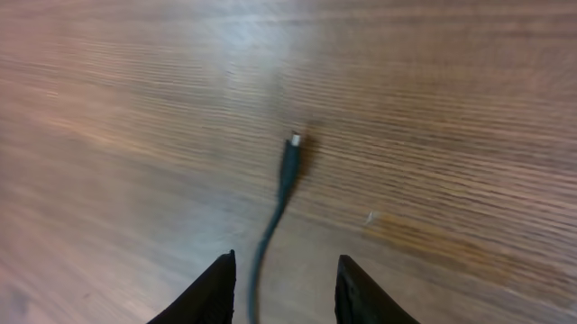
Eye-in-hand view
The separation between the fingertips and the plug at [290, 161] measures 0.08 metres.
